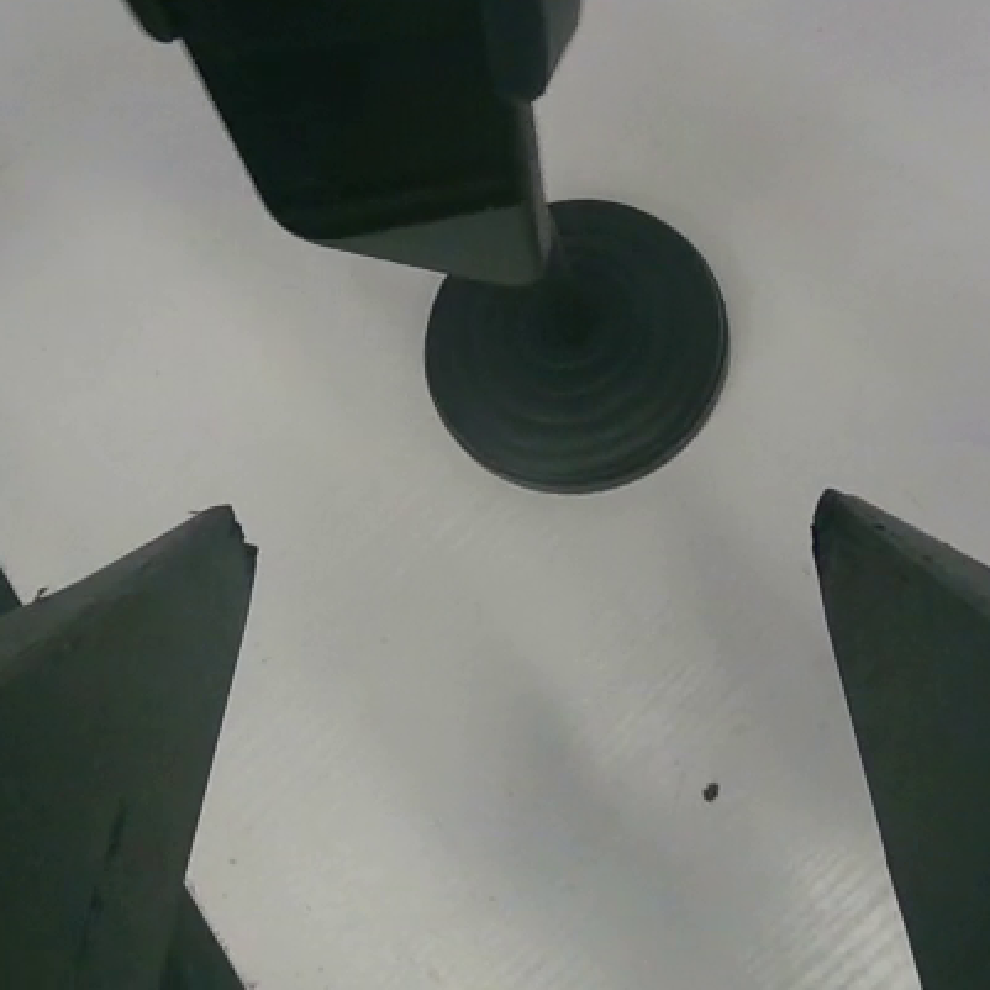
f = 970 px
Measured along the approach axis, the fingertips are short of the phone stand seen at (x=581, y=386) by 142mm.
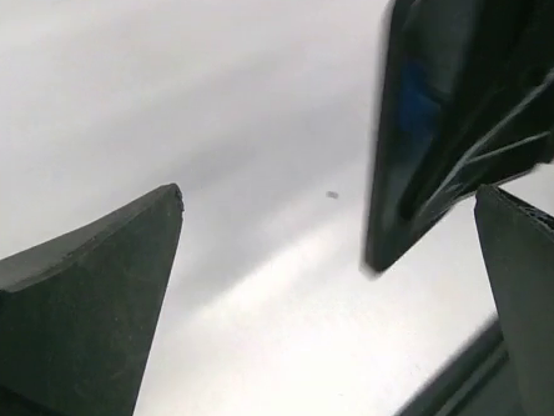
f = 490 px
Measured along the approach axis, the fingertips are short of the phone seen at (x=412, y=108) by 37mm.
